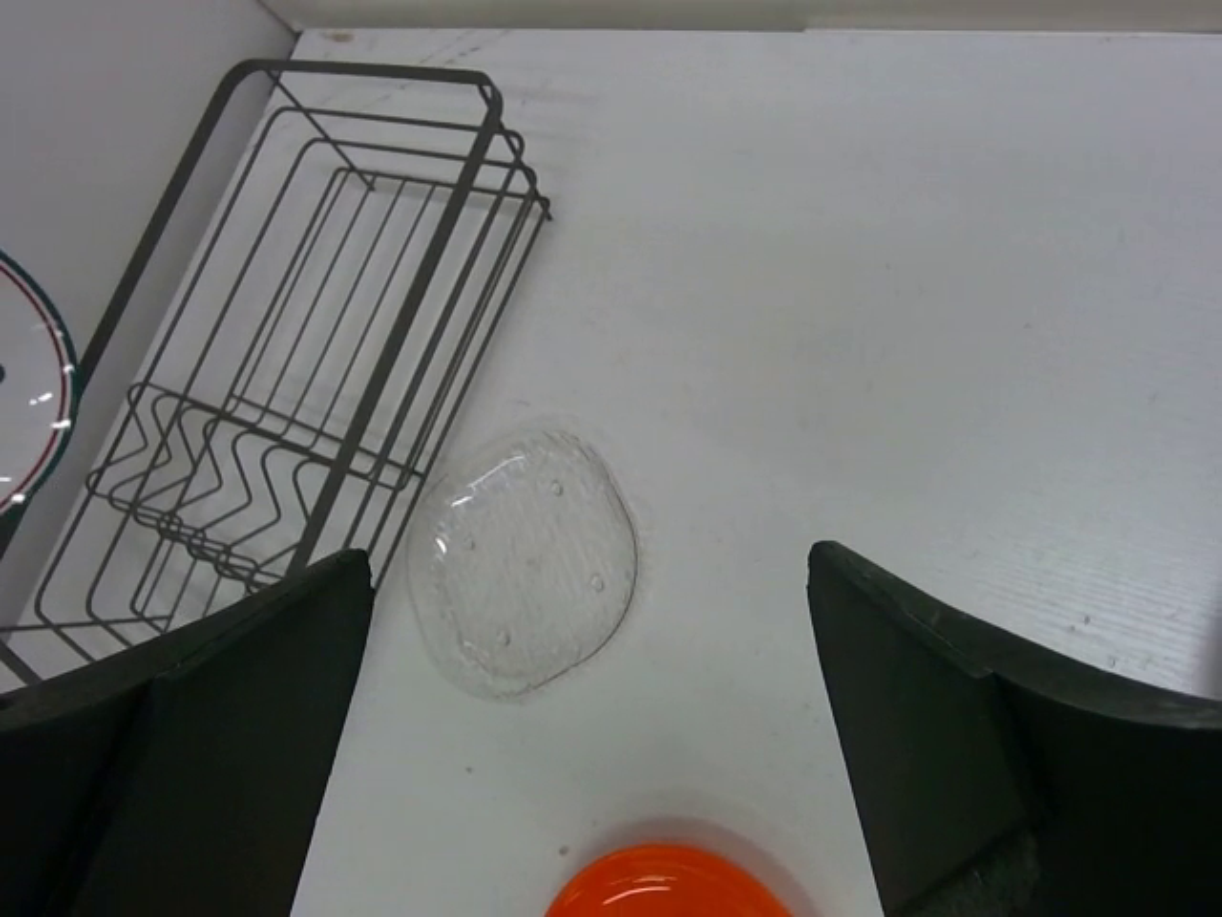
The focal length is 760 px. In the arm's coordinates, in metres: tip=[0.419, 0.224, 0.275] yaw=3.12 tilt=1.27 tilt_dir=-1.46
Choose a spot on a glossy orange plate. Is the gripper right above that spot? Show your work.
Glossy orange plate: at (652, 879)
Going straight down, the gripper lands at: (811, 672)
Error right in the image ≈ -0.082 m
Error up in the image ≈ -0.091 m
Image right, in the arm's axes = (cos(yaw), sin(yaw)) = (cos(3.12), sin(3.12)) = (-1.000, 0.022)
Image up, in the arm's axes = (-sin(yaw), cos(yaw)) = (-0.022, -1.000)
Move = error right * image right + error up * image up = -0.082 * (-1.000, 0.022) + (-0.091) * (-0.022, -1.000) = (0.084, 0.089) m
New position = tip + move = (0.419, 0.224) + (0.084, 0.089) = (0.503, 0.313) m
Length of the move = sqrt(0.084^2 + 0.089^2) = 0.122 m
Lined up (within 0.02 m)? 0.122 >= 0.02, so no
